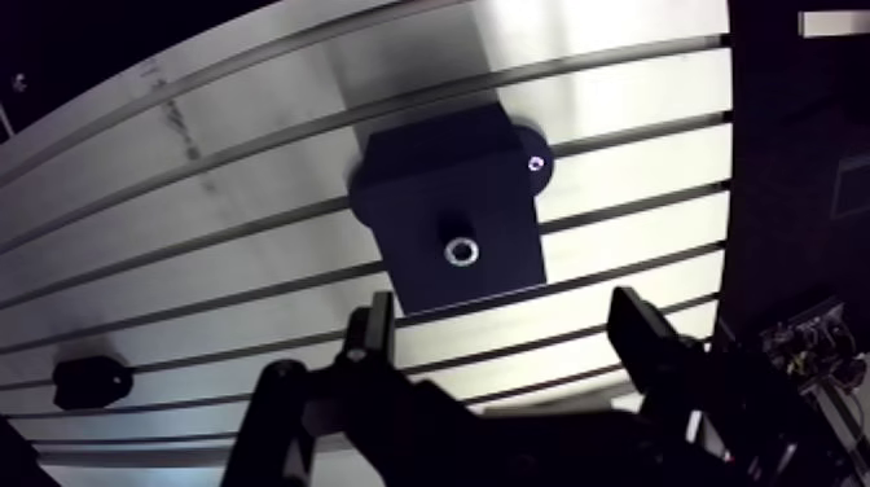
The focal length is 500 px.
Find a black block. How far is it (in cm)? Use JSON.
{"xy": [427, 183], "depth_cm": 21.1}
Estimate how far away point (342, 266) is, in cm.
31.9
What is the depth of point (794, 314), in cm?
163.6
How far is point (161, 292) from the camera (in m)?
0.331
